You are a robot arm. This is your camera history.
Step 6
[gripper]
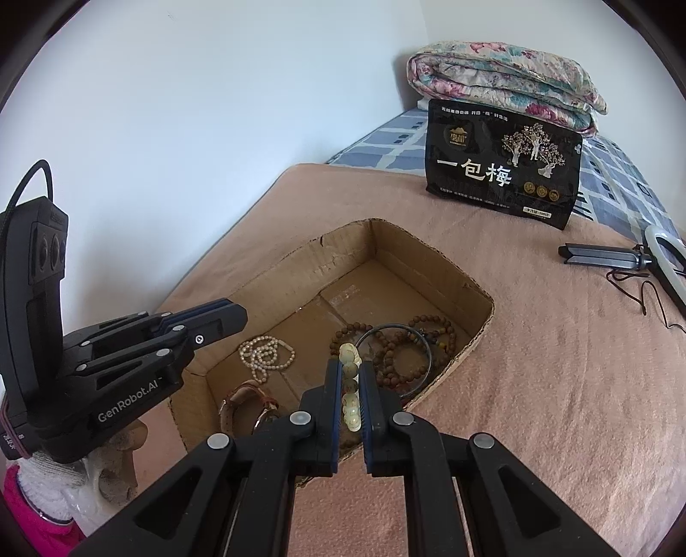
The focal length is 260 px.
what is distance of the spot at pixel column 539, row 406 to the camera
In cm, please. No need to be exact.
about 17 centimetres
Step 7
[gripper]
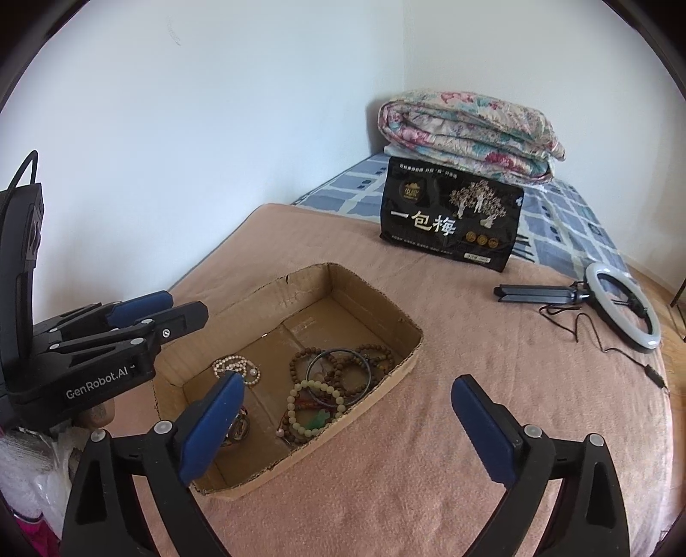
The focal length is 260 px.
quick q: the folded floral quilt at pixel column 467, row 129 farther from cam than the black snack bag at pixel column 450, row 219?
yes
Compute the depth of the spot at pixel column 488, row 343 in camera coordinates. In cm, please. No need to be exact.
about 30 centimetres
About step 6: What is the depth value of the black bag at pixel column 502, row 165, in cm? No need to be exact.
about 29 centimetres
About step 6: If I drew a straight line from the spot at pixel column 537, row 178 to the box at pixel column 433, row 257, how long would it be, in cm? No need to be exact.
about 23 centimetres
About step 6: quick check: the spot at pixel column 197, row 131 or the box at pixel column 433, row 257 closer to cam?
the box at pixel column 433, row 257
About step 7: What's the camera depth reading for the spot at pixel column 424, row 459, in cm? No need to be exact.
about 21 centimetres
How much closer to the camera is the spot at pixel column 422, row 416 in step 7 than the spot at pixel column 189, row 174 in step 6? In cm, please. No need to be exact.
9 centimetres
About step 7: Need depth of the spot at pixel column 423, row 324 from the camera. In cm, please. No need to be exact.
about 34 centimetres
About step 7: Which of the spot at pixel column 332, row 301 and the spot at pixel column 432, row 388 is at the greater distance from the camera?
the spot at pixel column 332, row 301
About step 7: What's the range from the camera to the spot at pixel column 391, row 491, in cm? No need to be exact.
about 19 centimetres
